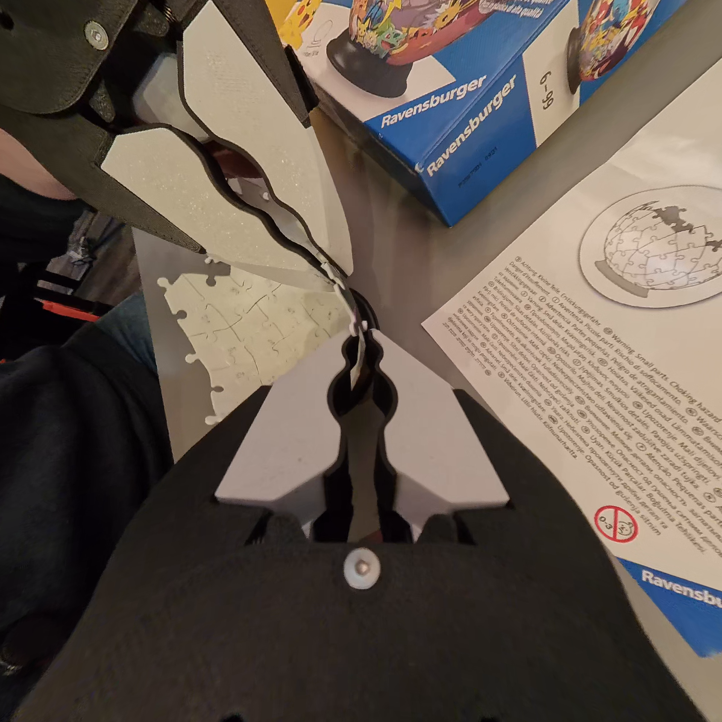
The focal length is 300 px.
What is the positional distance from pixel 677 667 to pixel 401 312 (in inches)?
6.46

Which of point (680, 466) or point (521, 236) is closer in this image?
point (680, 466)

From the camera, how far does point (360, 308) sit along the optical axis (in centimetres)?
17.5

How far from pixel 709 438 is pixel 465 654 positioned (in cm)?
11.8

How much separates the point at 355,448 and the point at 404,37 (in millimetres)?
205

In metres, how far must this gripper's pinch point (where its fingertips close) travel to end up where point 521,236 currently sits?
0.09

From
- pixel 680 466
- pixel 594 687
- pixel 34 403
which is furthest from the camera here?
pixel 34 403

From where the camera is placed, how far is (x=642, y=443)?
10.9 cm

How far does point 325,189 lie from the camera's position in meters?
0.12

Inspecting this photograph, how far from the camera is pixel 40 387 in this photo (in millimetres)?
263

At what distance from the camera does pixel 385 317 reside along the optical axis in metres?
0.18

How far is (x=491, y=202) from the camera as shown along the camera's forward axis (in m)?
0.16

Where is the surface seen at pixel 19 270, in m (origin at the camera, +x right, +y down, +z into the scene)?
(-0.413, -0.110, 0.366)

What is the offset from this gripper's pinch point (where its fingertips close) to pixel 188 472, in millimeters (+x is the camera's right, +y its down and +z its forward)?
(-40, 40, -84)

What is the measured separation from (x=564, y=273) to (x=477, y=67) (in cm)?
8.8

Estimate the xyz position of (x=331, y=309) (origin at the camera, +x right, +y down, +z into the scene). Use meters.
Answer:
(-0.017, -0.030, 0.176)

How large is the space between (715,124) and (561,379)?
11.0cm

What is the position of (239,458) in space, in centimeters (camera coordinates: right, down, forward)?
(-2.9, 2.3, 7.2)

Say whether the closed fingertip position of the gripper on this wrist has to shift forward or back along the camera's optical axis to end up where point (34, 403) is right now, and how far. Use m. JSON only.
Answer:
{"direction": "forward", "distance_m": 0.098}

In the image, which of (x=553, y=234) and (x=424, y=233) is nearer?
(x=553, y=234)

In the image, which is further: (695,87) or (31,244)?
(31,244)

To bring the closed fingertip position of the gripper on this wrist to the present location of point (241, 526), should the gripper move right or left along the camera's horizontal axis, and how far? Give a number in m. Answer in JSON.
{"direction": "left", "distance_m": 0.024}

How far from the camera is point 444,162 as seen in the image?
130 millimetres

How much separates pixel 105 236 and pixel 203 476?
3.57 metres

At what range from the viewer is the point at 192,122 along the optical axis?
0.385 ft

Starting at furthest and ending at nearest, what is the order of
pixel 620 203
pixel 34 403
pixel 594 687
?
pixel 34 403 > pixel 620 203 > pixel 594 687

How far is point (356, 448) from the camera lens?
0.17 meters
